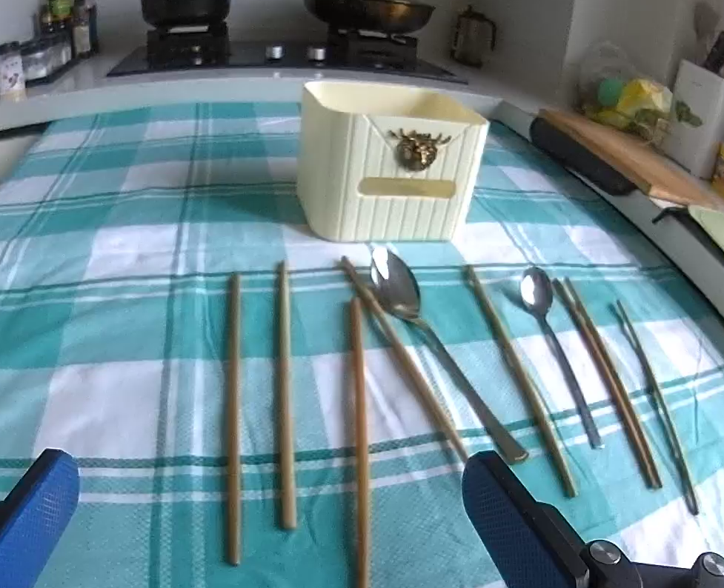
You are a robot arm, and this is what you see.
Q1. What's the camera's distance to point [522, 577]?
A. 18 millimetres
B. 167 millimetres
C. 80 millimetres
D. 38 millimetres
A1. C. 80 millimetres

Q2. Who is nearer to the camera, point [204, 460] or the table near [125, 352]?
A. the table near [125, 352]
B. point [204, 460]
A2. B. point [204, 460]

Q3. Compare point [380, 125] with point [539, 570]: which one is closer to the camera?
A. point [539, 570]
B. point [380, 125]
A3. A. point [539, 570]

Q4. Compute the depth of point [491, 418] in camera coordinates.
A. 555 millimetres
B. 290 millimetres
C. 151 millimetres
A4. B. 290 millimetres

Q5. For this image, is point [299, 349] less than 100 millimetres away from the camera?
A. No
B. Yes
A5. A. No

Q6. Could you estimate how far point [144, 48] is from the camera?
A. 441 millimetres
B. 201 millimetres
C. 967 millimetres
D. 92 millimetres
A6. C. 967 millimetres

